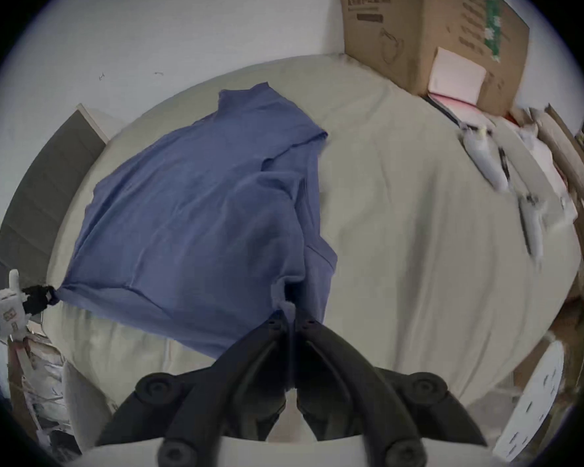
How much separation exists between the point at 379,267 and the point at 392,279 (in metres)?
0.017

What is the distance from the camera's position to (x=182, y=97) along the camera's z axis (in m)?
0.583

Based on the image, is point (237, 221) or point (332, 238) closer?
point (332, 238)

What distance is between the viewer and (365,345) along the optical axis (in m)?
0.134

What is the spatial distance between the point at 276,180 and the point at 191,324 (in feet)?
0.633

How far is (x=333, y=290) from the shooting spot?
0.161 metres

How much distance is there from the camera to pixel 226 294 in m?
0.180

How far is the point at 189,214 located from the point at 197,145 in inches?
6.34

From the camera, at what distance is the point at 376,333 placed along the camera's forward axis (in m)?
0.137

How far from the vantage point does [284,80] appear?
1.400 feet

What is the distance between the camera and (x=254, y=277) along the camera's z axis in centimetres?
18.0

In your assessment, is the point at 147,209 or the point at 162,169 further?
the point at 162,169

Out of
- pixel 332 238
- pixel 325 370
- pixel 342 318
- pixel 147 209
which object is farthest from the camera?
pixel 147 209

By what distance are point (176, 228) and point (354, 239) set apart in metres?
0.226

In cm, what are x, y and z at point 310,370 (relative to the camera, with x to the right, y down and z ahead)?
(0.9, 6.3, 7.0)

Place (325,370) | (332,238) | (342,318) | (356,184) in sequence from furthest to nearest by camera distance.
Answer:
(356,184) → (332,238) → (342,318) → (325,370)

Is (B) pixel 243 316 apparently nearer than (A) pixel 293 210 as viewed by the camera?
Yes

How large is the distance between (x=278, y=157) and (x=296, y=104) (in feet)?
0.584

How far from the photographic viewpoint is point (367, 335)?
0.137 metres

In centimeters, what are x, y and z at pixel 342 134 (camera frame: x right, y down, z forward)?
(7.8, -15.4, 26.0)

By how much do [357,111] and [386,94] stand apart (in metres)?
0.143

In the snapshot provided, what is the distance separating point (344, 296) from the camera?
157 mm

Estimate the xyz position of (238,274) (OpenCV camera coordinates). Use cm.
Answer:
(-5.5, 4.2, 18.6)
